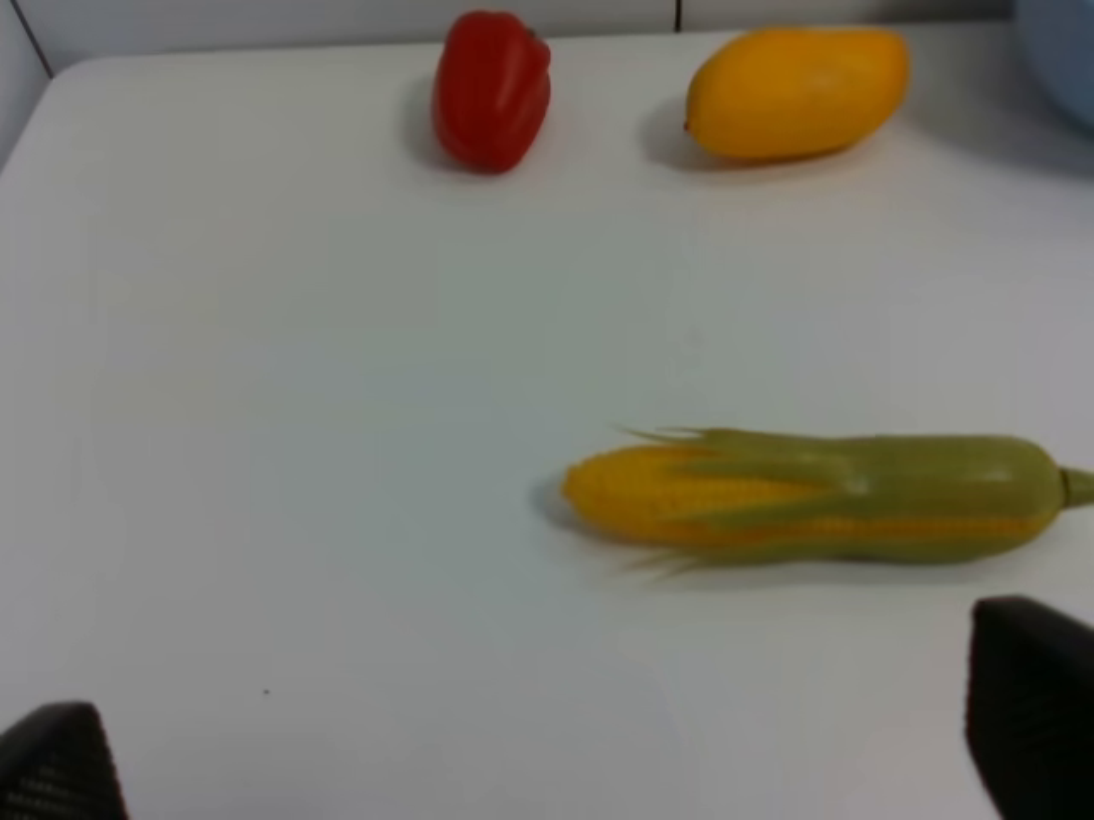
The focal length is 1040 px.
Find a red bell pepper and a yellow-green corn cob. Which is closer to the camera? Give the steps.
Red bell pepper: at (491, 87), depth ≈ 45.9 cm
Yellow-green corn cob: at (821, 494), depth ≈ 32.3 cm
Comparison: 32.3 < 45.9
Closer to the camera: yellow-green corn cob
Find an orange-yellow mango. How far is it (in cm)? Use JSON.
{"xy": [797, 91], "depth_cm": 44.2}
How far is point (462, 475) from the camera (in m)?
0.372
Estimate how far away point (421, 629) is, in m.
0.333
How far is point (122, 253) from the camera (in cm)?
45.6
